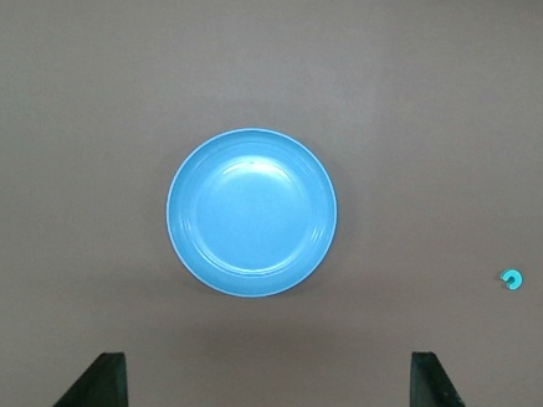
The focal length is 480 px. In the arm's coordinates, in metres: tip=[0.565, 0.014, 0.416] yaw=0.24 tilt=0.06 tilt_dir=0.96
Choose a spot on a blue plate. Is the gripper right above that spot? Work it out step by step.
Blue plate: pixel (251, 200)
Where the gripper would land: (276, 216)
Error right in the picture: about -0.029 m
Error up in the picture: about 0.020 m
Picture right, in the arm's axes = (cos(yaw), sin(yaw)) = (cos(0.24), sin(0.24)) = (0.971, 0.238)
Picture up, in the arm's axes = (-sin(yaw), cos(yaw)) = (-0.238, 0.971)
Move = error right * picture right + error up * picture up = -0.029 * (0.971, 0.238) + 0.020 * (-0.238, 0.971) = (-0.033, 0.013) m
New position = tip + move = (0.565, 0.014) + (-0.033, 0.013) = (0.532, 0.027) m
Distance to move = sqrt((-0.033)^2 + 0.013^2) = 0.035 m
Lined up (within 0.02 m)? 0.035 >= 0.02, so no
